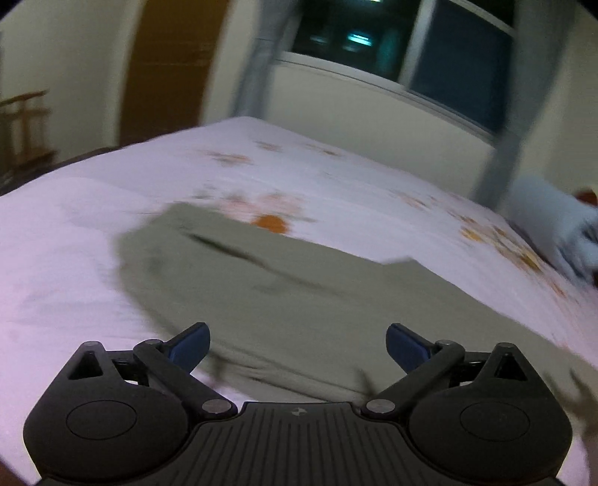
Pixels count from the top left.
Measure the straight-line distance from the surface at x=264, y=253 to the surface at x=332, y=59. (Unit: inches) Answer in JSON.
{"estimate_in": 66.9}
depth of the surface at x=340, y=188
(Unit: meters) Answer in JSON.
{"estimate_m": 0.631}
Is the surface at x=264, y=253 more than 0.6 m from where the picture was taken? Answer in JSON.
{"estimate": false}
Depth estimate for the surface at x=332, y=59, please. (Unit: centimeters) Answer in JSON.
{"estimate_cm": 142.8}
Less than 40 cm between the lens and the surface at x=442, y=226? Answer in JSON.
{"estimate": false}
